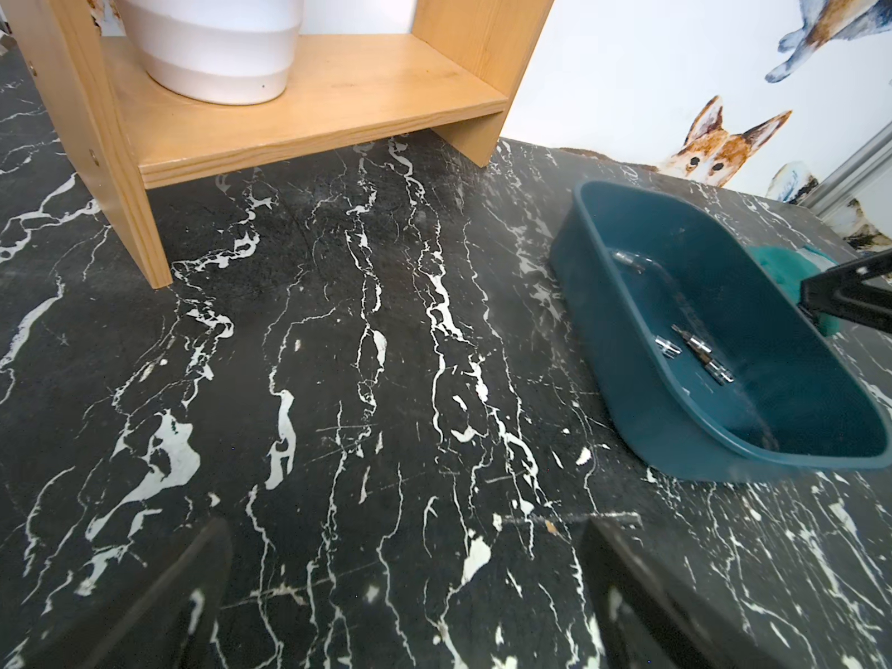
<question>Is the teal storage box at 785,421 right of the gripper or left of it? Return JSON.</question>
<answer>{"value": "right"}</answer>
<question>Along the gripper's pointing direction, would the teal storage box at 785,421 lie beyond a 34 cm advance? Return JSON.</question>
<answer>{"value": false}</answer>
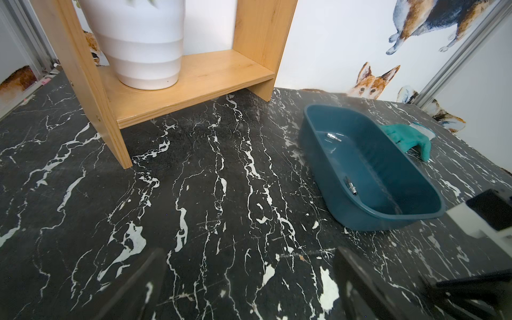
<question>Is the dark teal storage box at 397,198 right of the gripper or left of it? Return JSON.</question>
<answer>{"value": "right"}</answer>
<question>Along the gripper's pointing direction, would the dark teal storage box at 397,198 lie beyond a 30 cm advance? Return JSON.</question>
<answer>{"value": false}</answer>
